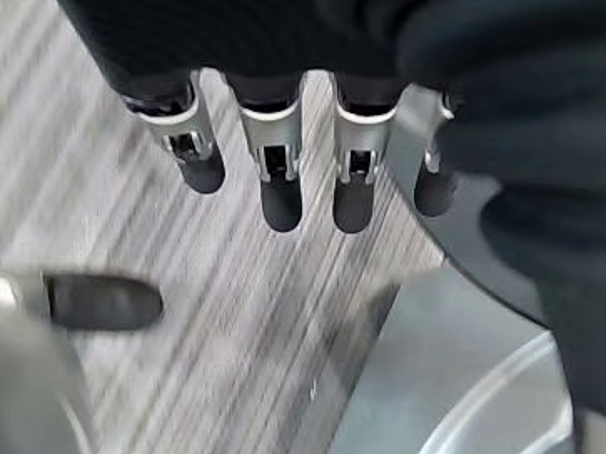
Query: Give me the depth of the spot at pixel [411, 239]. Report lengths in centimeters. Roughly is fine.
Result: Approximately 64 centimeters
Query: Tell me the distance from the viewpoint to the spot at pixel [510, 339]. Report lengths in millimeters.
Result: Approximately 364 millimeters
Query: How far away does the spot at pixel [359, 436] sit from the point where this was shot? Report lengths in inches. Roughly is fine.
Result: Approximately 20 inches
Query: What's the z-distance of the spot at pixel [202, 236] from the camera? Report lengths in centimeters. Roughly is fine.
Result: Approximately 58 centimeters
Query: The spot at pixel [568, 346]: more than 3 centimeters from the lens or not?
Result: Yes
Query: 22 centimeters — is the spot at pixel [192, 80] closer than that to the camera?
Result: Yes
